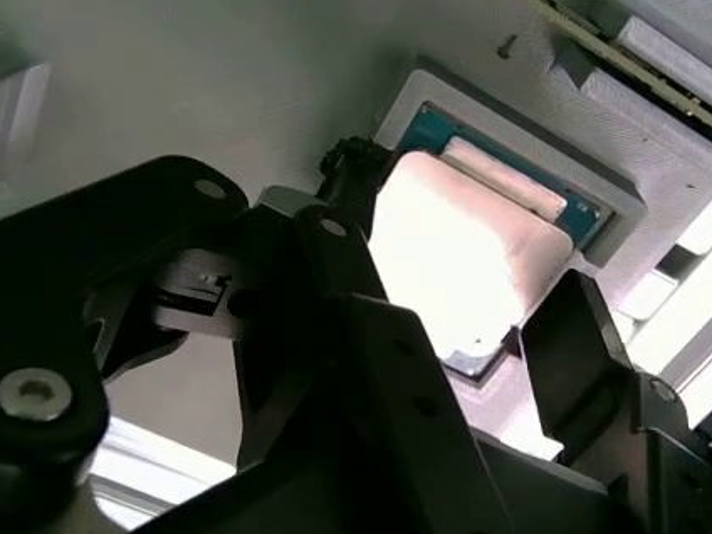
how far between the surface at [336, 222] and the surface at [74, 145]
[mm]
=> approx. 78 millimetres
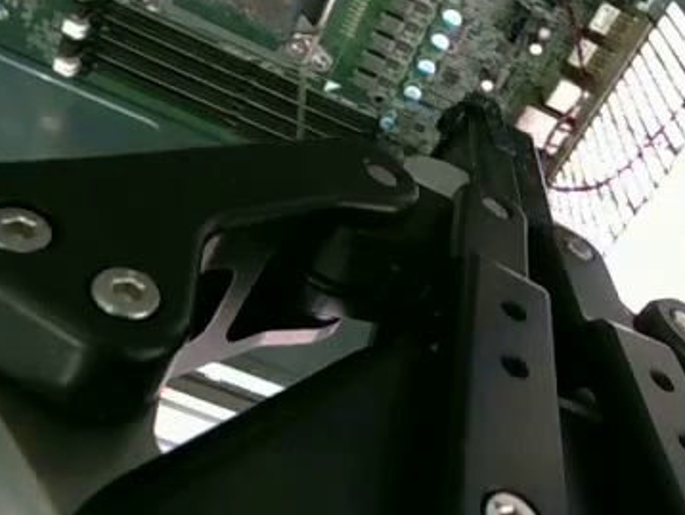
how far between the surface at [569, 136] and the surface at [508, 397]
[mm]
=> approx. 278 millimetres
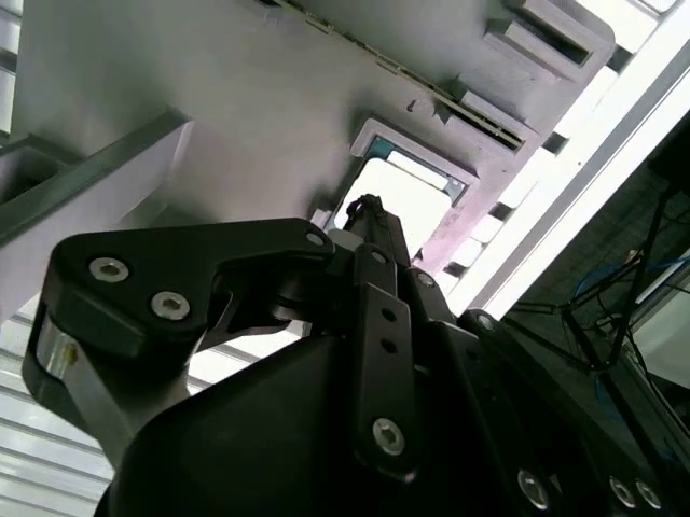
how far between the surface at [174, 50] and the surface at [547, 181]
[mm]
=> approx. 178 millimetres
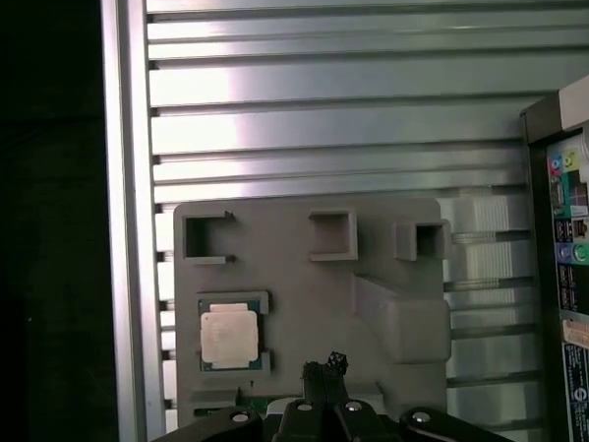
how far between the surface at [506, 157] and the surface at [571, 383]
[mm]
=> approx. 190 millimetres
